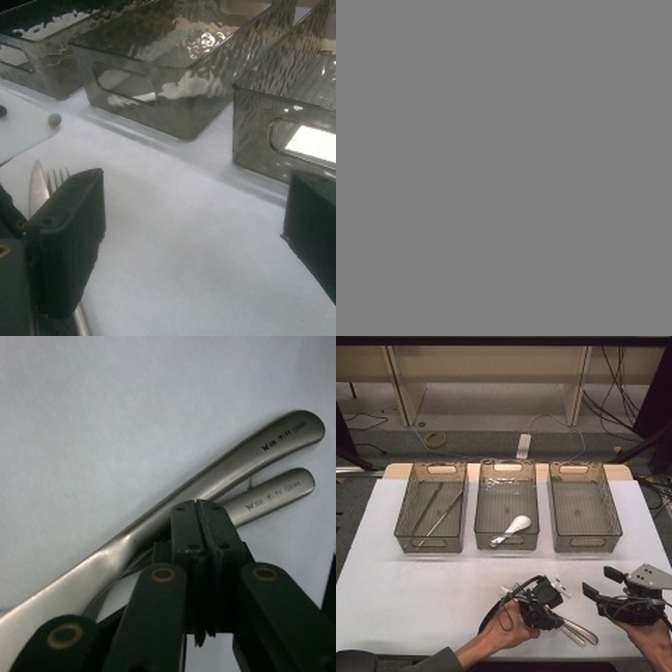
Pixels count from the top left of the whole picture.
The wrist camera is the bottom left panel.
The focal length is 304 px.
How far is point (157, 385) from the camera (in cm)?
13.1
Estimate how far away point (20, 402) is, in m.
0.116
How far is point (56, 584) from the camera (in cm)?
10.3
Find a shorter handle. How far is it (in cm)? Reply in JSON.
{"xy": [273, 495], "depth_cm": 12.9}
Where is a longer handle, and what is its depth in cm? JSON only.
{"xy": [266, 448], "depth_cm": 13.1}
